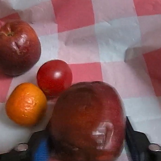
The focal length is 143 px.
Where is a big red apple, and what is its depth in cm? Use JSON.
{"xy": [88, 121], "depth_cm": 8.1}
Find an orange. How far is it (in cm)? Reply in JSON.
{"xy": [26, 103], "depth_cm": 10.7}
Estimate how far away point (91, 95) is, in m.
0.091
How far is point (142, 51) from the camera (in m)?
0.161
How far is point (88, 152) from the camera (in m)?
0.076
